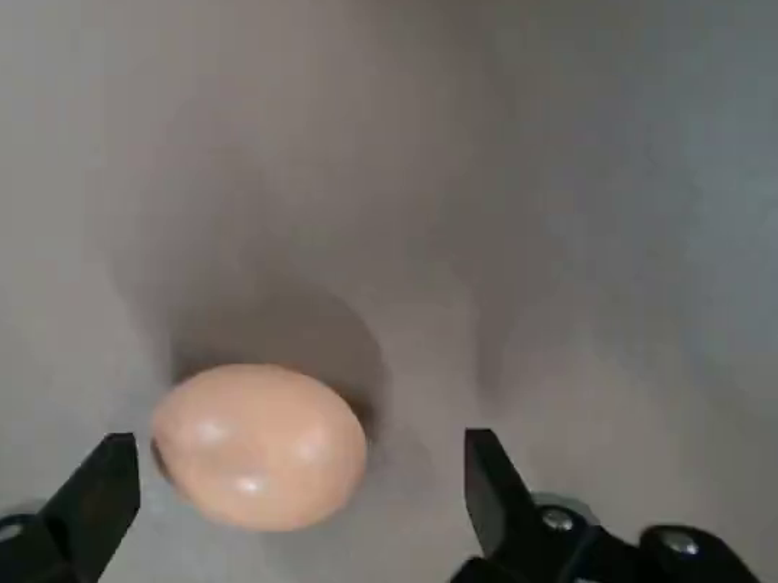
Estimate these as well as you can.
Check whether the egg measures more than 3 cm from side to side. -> Yes.
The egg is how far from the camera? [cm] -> 14.1
